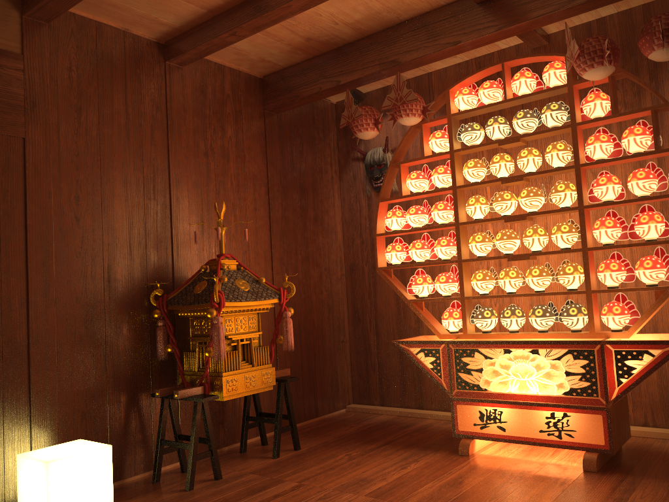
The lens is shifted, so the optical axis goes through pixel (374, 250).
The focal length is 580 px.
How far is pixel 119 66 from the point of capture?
3.29 metres

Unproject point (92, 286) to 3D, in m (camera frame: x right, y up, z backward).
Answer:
(-1.49, -0.19, -3.05)

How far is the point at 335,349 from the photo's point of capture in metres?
4.56

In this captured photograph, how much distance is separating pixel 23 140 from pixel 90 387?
1.28 metres

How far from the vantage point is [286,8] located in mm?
2970

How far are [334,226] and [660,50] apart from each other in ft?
9.03

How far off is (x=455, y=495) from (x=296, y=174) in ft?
8.68

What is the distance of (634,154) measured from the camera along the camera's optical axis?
2.87 meters

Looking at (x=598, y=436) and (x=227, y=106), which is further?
(x=227, y=106)

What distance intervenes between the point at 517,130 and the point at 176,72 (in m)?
2.11

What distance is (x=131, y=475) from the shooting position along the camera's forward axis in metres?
3.12

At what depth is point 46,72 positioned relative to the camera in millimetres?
2948

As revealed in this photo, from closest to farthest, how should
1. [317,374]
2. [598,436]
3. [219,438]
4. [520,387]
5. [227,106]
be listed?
[598,436]
[520,387]
[219,438]
[227,106]
[317,374]

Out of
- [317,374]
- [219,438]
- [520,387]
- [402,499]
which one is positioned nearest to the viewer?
[402,499]

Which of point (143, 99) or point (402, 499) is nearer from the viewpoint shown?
point (402, 499)

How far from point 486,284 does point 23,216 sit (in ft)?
7.99

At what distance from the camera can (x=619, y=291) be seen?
290 centimetres

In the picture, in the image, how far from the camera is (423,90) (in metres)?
4.34

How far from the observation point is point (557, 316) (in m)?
3.18

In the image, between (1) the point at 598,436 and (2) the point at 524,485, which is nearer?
(2) the point at 524,485

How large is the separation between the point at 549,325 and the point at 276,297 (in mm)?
1540

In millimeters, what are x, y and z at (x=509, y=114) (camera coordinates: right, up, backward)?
(918, 931, -3929)

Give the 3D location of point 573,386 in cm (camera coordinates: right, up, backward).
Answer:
(100, -68, -290)
